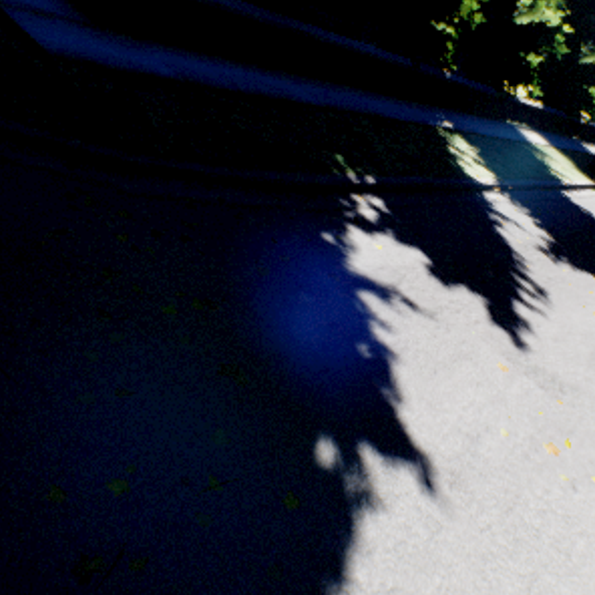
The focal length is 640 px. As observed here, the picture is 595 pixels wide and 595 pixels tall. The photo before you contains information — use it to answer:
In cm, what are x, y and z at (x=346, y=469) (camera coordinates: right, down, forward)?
(30, 93, 366)

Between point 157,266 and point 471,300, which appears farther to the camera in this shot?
point 471,300

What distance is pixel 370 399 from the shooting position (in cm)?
426

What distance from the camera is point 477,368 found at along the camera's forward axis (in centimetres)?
519

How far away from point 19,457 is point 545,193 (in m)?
11.4

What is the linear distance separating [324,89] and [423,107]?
141 inches

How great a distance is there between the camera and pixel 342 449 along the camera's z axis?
378 centimetres

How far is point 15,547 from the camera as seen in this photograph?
2.72 m

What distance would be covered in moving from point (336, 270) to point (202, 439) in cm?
246

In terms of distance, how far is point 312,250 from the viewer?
224 inches

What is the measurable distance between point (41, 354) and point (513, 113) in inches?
668

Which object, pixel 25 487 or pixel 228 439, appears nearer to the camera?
pixel 25 487

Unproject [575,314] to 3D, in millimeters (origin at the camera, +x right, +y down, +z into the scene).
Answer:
(3315, 217, 7209)

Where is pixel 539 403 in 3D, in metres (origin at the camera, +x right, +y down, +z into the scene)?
(2.02, 0.88, 5.15)

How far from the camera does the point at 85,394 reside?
341cm

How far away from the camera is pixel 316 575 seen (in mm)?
3059

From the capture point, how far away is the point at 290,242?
5.63 meters

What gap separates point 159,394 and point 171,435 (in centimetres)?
27

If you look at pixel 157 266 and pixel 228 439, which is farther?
pixel 157 266

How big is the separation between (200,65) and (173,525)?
6757 mm

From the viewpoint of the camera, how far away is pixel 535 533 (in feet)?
12.6

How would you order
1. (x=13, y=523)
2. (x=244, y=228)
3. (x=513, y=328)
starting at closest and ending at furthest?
1. (x=13, y=523)
2. (x=244, y=228)
3. (x=513, y=328)

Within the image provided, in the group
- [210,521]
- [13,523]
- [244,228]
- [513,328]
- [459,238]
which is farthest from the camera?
[459,238]
